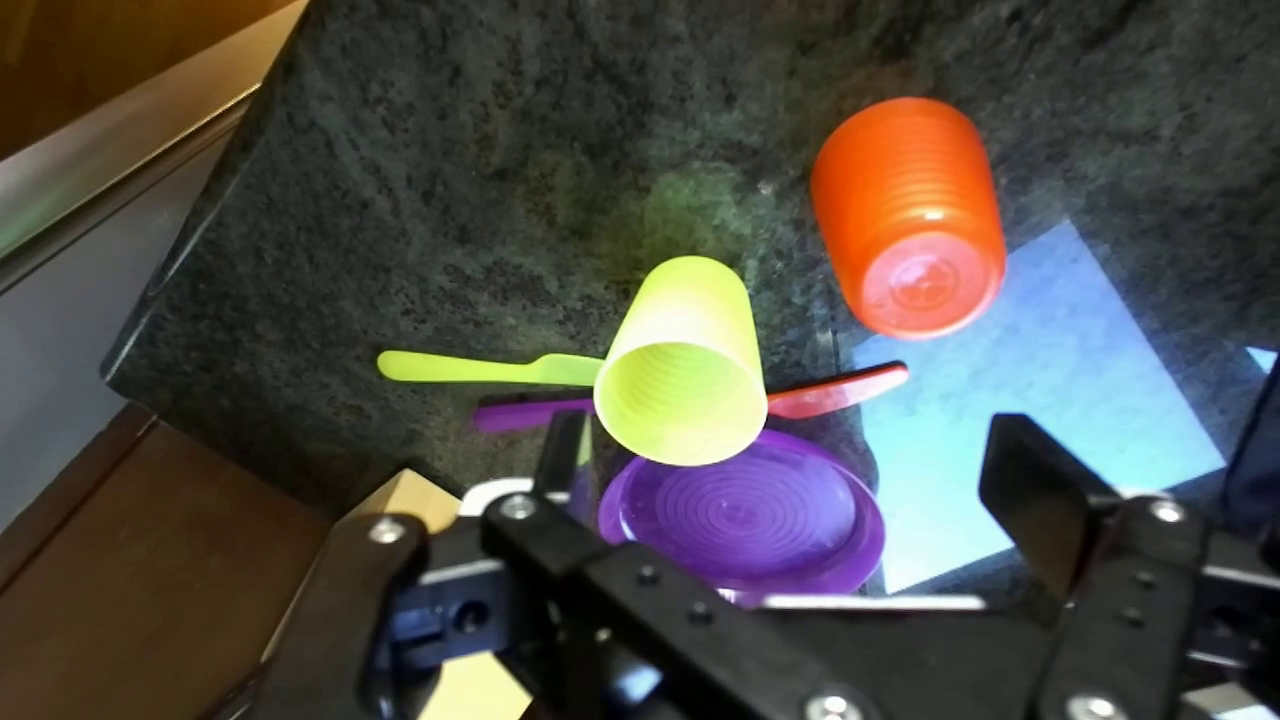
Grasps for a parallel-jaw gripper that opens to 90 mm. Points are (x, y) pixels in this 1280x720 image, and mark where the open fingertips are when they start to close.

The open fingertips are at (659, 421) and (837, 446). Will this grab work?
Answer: No

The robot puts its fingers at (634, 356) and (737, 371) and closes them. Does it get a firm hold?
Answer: No

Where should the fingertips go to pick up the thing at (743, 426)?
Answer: [[591, 351], [781, 376]]

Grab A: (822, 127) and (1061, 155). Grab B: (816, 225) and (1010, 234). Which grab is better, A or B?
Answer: B

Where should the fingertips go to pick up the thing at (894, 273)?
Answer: [[803, 259], [1025, 193]]

